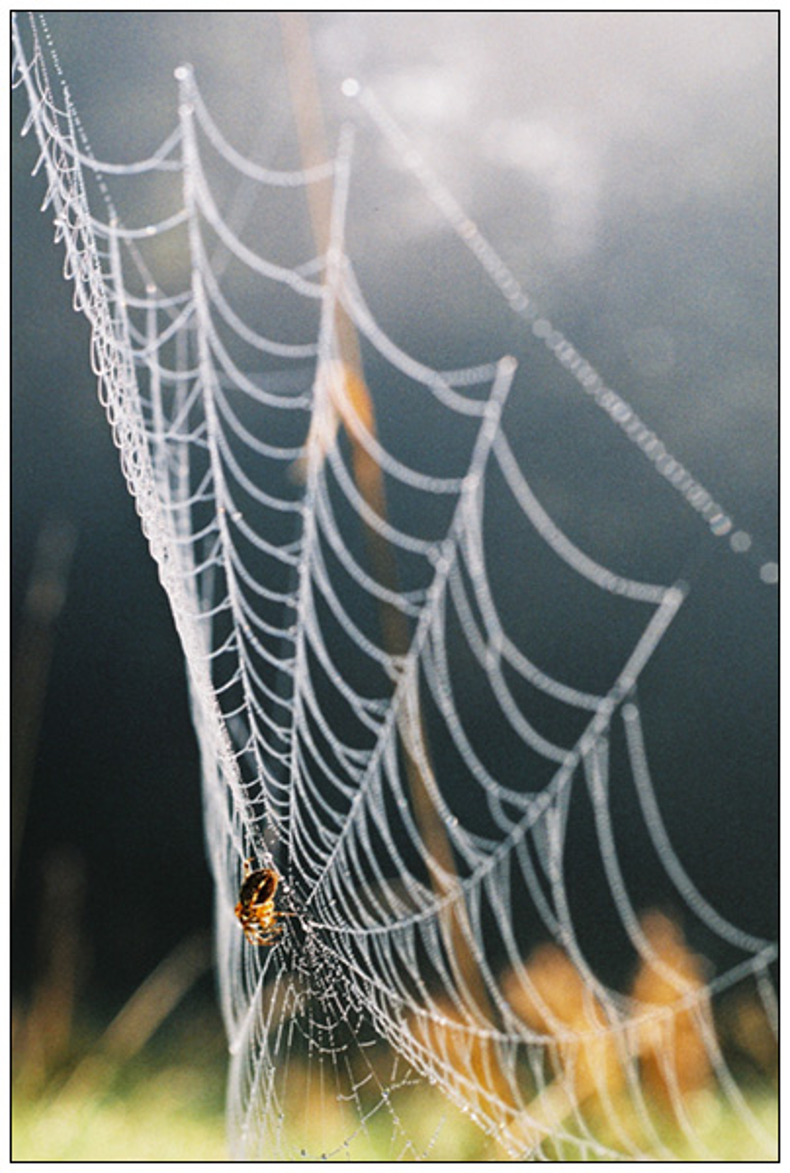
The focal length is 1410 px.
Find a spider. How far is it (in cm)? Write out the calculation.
Position in the image: (259, 906)
Opposite edges: (251, 861), (263, 943)
Span in the image = √((263 − 251)² + (943 − 861)²) = 83 px
True span ≈ 1.1 cm
Distance from the camera = focal length × true span ÷ span in the image = 1410 × 1.1 ÷ 83 = 18.7 cm
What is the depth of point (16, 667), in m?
0.167
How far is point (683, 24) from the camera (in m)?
0.165
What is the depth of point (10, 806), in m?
0.167
